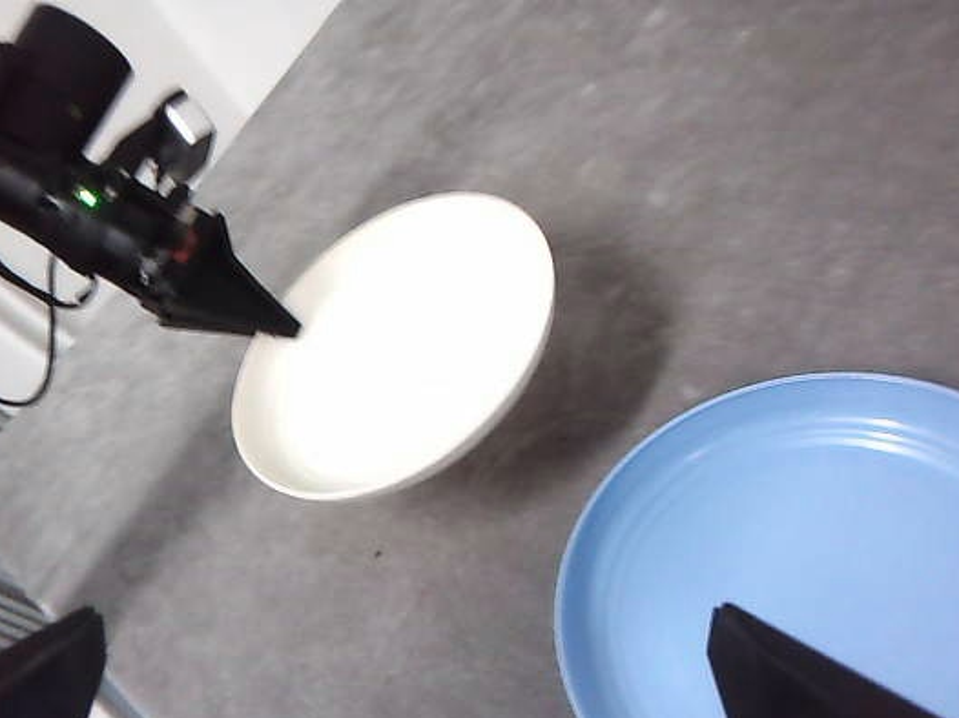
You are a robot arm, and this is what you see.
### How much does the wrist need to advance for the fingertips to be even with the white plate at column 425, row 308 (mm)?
~352mm.

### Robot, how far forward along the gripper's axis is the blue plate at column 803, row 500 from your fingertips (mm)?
~205mm.

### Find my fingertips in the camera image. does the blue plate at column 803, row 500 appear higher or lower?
Higher.

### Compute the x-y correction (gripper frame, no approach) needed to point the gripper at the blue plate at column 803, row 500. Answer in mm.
Right 164mm and down 77mm.

